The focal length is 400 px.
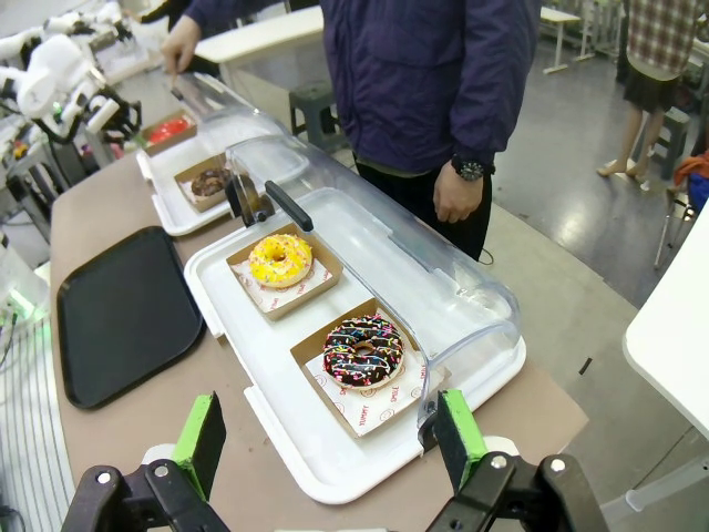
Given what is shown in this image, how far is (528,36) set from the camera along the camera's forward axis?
47.8 centimetres

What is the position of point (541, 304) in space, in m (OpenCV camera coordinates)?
(0.742, 0.120, 1.484)

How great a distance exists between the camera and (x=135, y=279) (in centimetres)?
64.4

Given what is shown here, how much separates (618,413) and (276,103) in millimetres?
2862

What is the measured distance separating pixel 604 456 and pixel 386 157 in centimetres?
113.9

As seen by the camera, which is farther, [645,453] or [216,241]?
[645,453]

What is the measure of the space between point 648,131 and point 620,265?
0.826 metres

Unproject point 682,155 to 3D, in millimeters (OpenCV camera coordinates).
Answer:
(2158, -779, 1923)

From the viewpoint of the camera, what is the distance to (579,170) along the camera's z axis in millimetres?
2048

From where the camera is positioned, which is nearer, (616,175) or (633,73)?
(633,73)

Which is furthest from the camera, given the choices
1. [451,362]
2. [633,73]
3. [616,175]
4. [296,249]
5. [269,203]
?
[616,175]

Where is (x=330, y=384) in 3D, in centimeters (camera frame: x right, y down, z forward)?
(-2.9, 13.1, 46.5)

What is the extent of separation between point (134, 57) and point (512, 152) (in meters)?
2.385

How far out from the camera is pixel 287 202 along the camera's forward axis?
0.384m

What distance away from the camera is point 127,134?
767mm

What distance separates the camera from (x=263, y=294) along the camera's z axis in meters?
0.569

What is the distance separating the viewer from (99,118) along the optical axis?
638 mm

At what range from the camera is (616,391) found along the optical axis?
1.174 m

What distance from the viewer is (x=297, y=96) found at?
2.101m

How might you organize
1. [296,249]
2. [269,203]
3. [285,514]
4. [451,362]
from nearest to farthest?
[451,362]
[285,514]
[296,249]
[269,203]

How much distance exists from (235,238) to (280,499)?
417 millimetres

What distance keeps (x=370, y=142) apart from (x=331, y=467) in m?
0.585

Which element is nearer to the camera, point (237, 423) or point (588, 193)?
point (237, 423)
